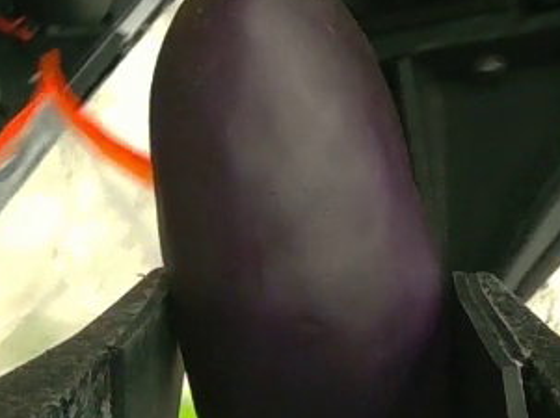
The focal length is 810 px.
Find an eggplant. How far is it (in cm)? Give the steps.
Location: (298, 275)
Edge pixels: (169, 314), (446, 282)
Apparent span = √((446 − 169)² + (314 − 282)²) = 279 px
Real span ≈ 4.3 cm
Distance from the camera = focal length × real span ÷ apparent span = 810 × 4.3 ÷ 279 = 12.5 cm
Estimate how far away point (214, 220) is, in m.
0.115
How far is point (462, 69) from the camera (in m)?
0.161
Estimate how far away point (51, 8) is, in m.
0.454
